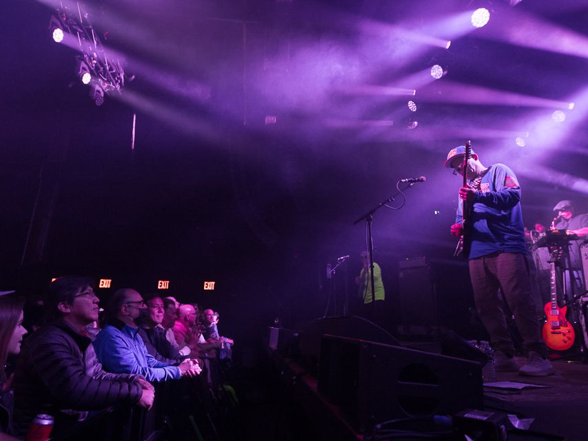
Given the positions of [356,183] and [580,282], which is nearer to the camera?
[580,282]

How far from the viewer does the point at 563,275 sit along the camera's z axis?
543cm

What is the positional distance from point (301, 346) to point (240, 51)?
616 cm

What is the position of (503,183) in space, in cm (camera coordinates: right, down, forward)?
(190, -34, 301)

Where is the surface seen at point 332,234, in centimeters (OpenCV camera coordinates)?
(94, 33, 807)

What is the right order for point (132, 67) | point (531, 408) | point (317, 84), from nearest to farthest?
point (531, 408)
point (317, 84)
point (132, 67)

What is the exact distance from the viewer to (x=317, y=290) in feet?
28.6

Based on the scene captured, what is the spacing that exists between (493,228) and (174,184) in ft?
28.2

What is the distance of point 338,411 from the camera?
54.0 inches

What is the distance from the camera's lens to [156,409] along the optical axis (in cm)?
291

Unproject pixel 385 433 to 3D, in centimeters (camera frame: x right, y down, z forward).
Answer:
(29, 66, 105)

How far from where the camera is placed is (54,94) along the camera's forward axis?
24.6ft

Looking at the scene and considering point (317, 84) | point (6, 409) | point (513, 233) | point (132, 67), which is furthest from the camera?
point (132, 67)

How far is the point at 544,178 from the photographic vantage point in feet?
26.1

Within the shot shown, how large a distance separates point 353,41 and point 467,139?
12.2 ft

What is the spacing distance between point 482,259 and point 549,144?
625 centimetres

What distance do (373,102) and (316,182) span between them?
6.84ft

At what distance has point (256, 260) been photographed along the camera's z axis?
35.2 ft

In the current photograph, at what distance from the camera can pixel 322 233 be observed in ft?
26.4

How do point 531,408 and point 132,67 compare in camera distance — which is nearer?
point 531,408

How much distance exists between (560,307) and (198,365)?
16.8ft

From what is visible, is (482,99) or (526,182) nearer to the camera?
(482,99)

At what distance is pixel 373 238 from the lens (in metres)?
8.13
